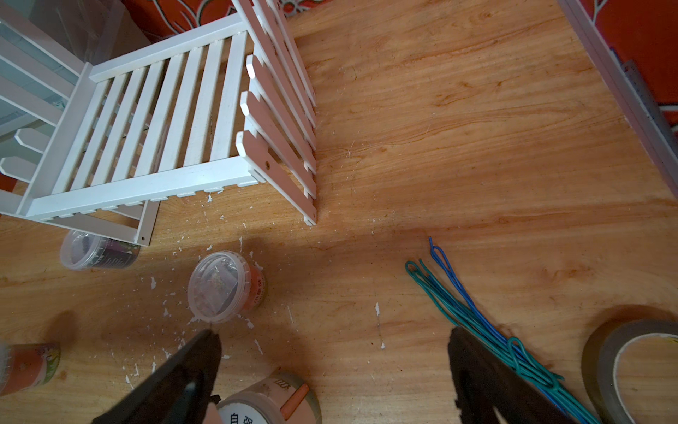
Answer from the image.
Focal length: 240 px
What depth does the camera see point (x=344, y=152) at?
Around 13.4 inches
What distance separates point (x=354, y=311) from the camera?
Around 10.5 inches
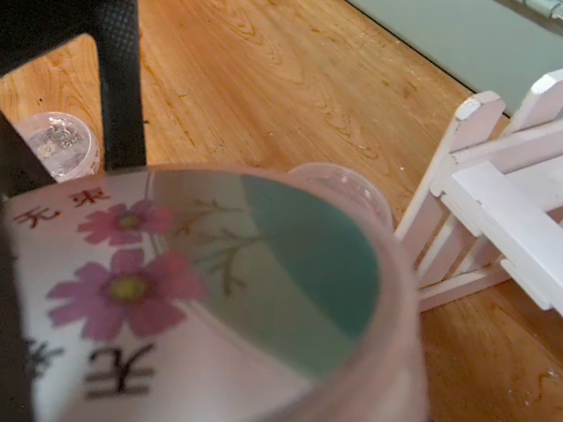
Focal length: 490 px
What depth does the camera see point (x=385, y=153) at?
Around 17.4 inches
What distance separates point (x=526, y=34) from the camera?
Around 18.4 inches
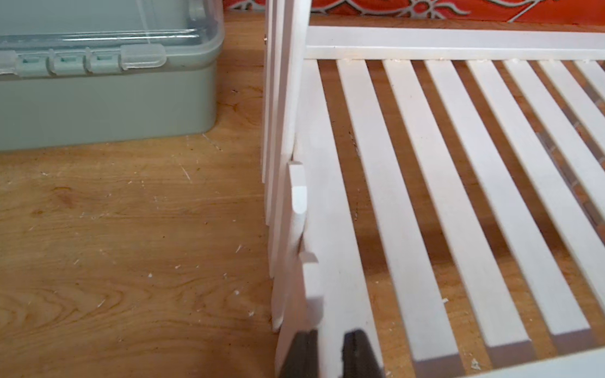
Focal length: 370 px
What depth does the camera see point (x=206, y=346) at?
Around 10.4 inches
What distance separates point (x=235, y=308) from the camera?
Around 10.9 inches
